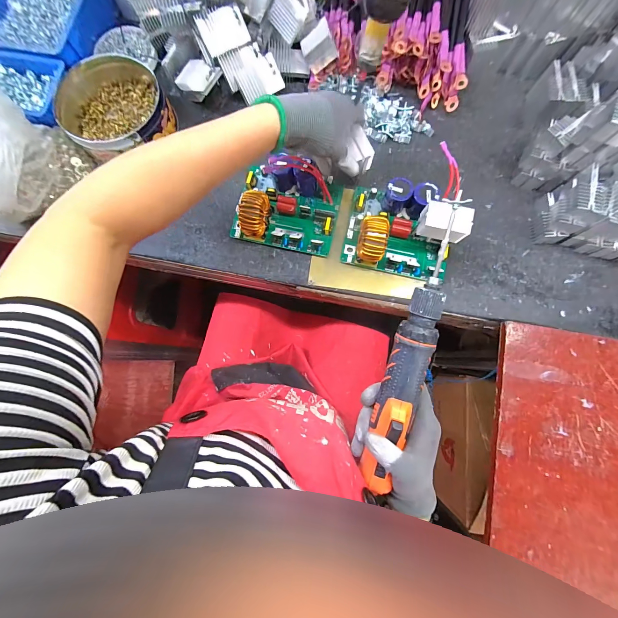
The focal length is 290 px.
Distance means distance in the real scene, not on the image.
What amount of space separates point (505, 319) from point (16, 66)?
2.714ft

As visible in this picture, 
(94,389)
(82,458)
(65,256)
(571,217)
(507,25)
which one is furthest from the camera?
(507,25)

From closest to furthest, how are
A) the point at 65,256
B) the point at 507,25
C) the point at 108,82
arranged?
1. the point at 65,256
2. the point at 507,25
3. the point at 108,82

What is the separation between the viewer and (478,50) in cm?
42.3

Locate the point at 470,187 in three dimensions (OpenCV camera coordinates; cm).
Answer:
(24.5, -18.5, 43.4)

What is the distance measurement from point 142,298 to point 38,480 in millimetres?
710

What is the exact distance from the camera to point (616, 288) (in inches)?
15.78

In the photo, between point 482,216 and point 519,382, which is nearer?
point 519,382

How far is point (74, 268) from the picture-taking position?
246 millimetres

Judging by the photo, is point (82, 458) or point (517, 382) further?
point (517, 382)

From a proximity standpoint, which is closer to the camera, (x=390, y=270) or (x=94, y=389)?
(x=94, y=389)

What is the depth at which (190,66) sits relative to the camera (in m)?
0.44

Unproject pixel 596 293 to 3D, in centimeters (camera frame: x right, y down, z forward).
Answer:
(40.6, -2.1, 40.2)

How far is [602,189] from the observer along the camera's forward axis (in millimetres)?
353

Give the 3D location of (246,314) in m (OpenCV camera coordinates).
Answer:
(-0.120, 0.010, 0.548)

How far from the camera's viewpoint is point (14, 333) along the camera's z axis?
18.5 centimetres

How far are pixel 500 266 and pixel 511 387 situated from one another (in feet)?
0.55

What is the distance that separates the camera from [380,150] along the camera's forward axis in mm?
451

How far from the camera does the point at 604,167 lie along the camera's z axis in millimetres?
365

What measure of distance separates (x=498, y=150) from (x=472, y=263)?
19.6cm

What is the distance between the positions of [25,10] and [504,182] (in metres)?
0.79

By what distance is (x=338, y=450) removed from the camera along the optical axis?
297 mm

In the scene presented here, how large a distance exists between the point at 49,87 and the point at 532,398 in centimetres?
83.5
